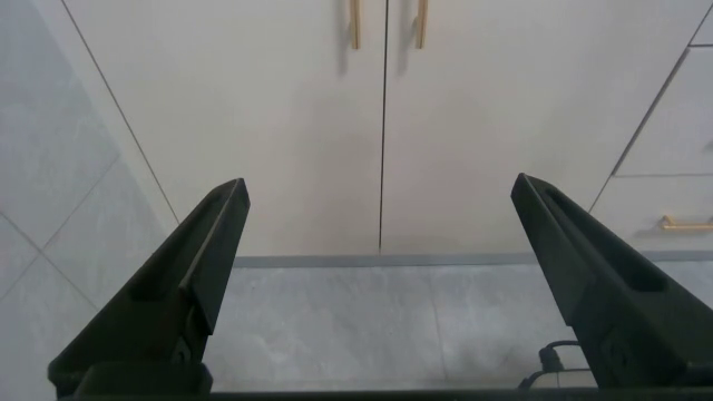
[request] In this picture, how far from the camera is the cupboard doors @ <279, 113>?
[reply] The distance between the lens and the cupboard doors @ <279, 113> is 0.526 meters.
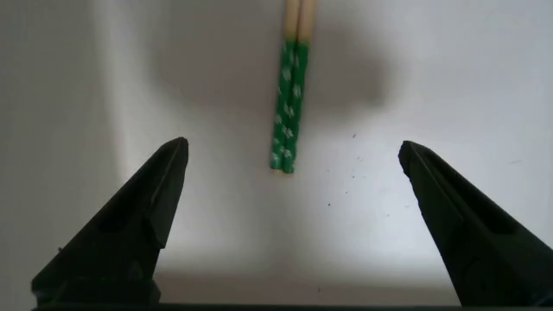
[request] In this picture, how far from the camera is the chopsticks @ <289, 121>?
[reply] The distance between the lens and the chopsticks @ <289, 121> is 0.175 meters.
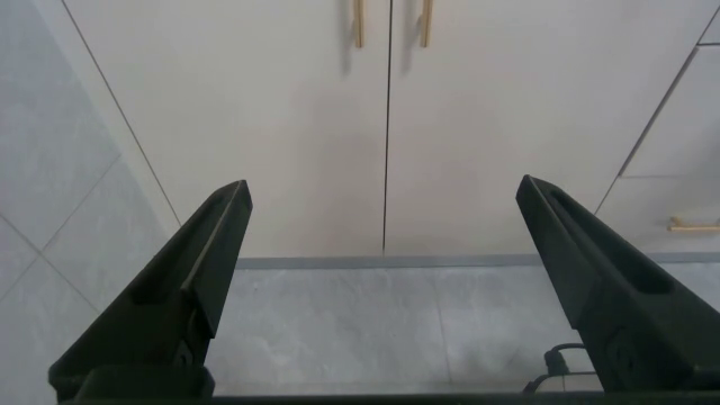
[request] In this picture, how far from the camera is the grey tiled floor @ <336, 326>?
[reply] The distance between the lens and the grey tiled floor @ <336, 326> is 0.767 meters.
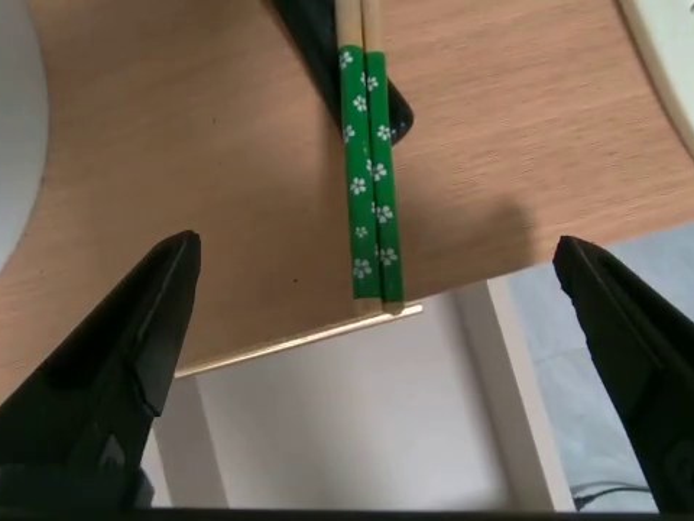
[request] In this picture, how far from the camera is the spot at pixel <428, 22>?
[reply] The distance between the lens and the spot at pixel <428, 22> is 0.169 meters.
